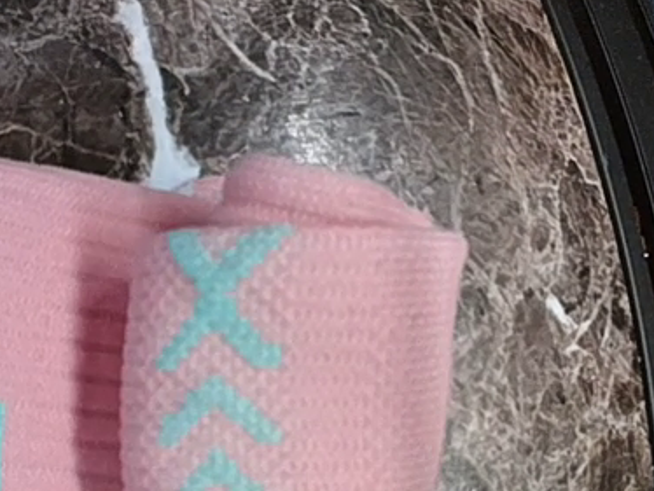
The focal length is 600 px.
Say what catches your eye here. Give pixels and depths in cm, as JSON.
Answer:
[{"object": "rolled pink sock", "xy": [172, 451], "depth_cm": 5.9}]

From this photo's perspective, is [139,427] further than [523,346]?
No

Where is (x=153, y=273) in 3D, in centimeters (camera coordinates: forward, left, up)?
(6.2, 1.8, -0.3)

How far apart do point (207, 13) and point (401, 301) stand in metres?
0.091

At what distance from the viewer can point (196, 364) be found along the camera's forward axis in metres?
0.059

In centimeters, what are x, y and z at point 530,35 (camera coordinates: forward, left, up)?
(15.5, -5.7, 5.9)

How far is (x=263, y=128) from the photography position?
125mm

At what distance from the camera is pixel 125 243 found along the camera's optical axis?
0.079 metres

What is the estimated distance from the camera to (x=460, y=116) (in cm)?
14.1

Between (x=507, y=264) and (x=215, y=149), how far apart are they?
0.071 m

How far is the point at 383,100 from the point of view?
13.5 cm

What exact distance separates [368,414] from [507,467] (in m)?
0.081

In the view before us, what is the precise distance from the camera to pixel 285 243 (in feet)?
0.199

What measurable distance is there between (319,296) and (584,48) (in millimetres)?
143

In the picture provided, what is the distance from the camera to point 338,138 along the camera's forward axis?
0.426 feet

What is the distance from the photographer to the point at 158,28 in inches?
4.82

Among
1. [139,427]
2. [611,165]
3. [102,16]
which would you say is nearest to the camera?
[139,427]

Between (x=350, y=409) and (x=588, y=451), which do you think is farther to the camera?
(x=588, y=451)
